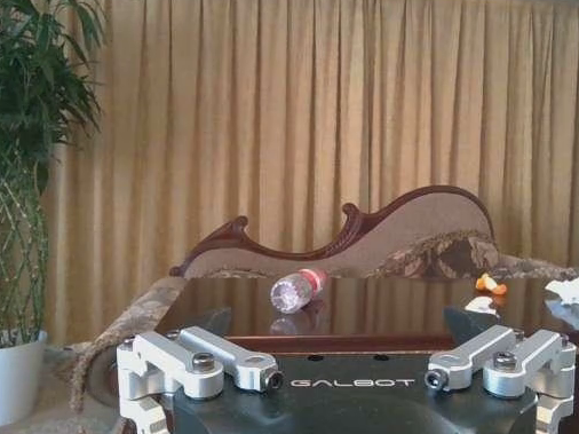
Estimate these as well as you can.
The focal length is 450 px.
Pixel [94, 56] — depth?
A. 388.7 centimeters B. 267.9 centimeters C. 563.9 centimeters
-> B
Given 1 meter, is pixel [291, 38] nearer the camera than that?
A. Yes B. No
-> B
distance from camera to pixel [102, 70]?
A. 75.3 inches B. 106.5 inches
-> B
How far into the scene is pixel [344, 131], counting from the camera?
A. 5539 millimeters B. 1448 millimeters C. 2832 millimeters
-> C
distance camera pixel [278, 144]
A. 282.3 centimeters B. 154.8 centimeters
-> A
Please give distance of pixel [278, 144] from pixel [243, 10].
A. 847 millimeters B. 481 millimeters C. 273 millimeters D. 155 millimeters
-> A
